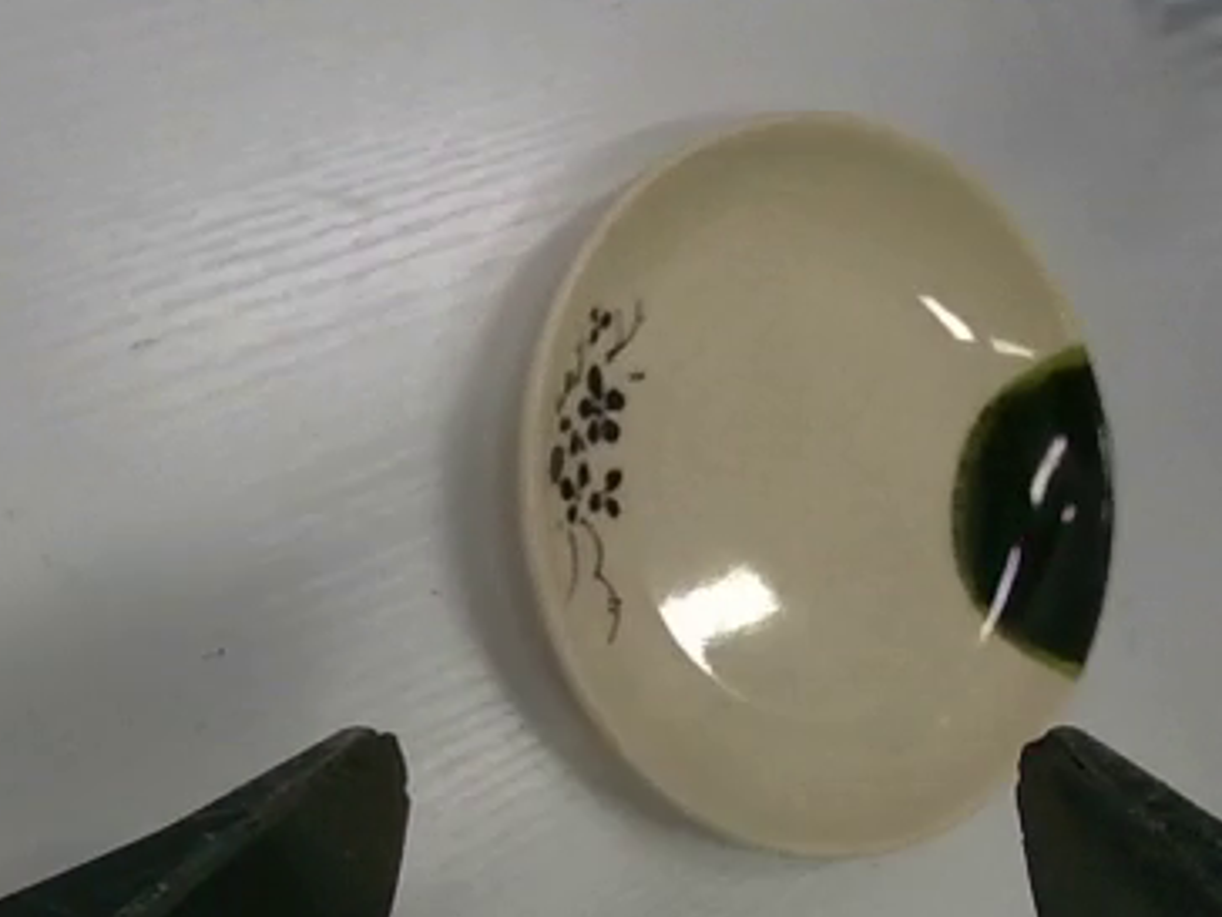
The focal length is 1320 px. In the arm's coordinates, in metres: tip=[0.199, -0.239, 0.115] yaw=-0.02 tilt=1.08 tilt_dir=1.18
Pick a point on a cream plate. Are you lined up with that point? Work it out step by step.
Cream plate: pixel (814, 451)
Spot straight below the gripper: (411, 744)
Error right in the picture ≈ 0.086 m
Error up in the picture ≈ 0.061 m
Picture right, in the arm's axes = (cos(yaw), sin(yaw)) = (cos(-0.02), sin(-0.02)) = (1.000, -0.020)
Picture up, in the arm's axes = (-sin(yaw), cos(yaw)) = (0.020, 1.000)
Move = error right × picture right + error up × picture up = 0.086 × (1.000, -0.020) + 0.061 × (0.020, 1.000) = (0.087, 0.059) m
Target = tip + move = (0.199, -0.239) + (0.087, 0.059) = (0.286, -0.180) m
Length of the move = √(0.087² + 0.059²) = 0.105 m
Lined up (within 0.02 m)? 0.105 ≥ 0.02, so no
